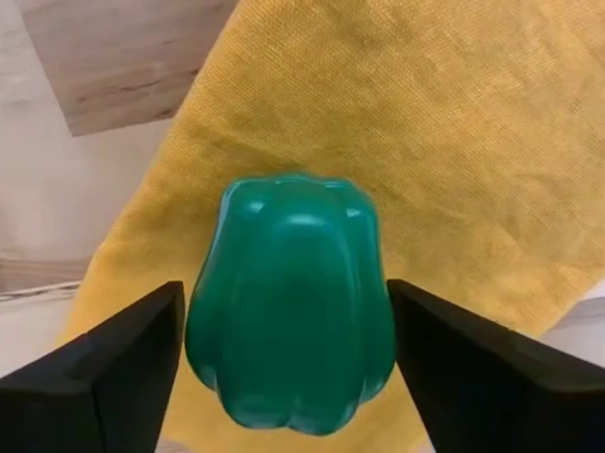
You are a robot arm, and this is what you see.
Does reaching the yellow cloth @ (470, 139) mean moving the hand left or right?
Right
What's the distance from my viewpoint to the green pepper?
About 79 mm
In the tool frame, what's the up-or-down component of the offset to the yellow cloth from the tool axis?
42 mm up
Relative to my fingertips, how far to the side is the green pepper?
3 mm left
